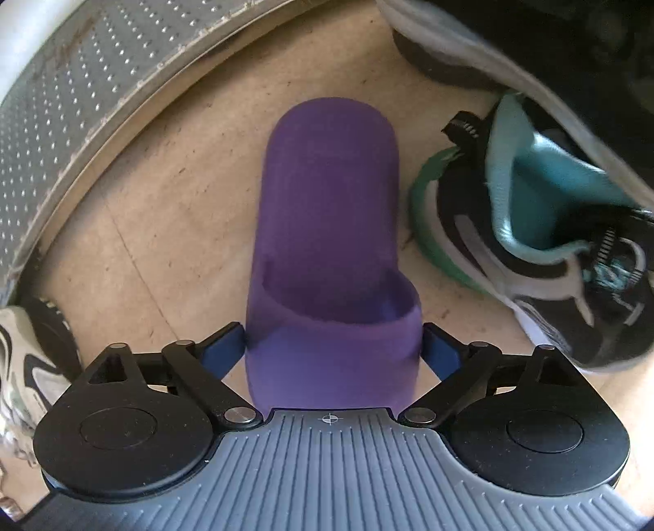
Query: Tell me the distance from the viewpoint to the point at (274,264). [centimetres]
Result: The point at (274,264) sits 14.5 cm from the camera.
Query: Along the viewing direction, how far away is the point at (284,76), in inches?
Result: The camera is separated from the point at (284,76) by 7.2 in.
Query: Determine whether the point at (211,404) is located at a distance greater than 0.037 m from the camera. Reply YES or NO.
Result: YES.
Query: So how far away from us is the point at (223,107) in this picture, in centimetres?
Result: The distance from the camera to the point at (223,107) is 18.3 cm.
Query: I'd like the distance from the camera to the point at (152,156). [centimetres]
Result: The range from the camera to the point at (152,156) is 18.2 cm.
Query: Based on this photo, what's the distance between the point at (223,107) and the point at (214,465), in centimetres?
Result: Between the point at (223,107) and the point at (214,465), the distance is 20.6 cm.
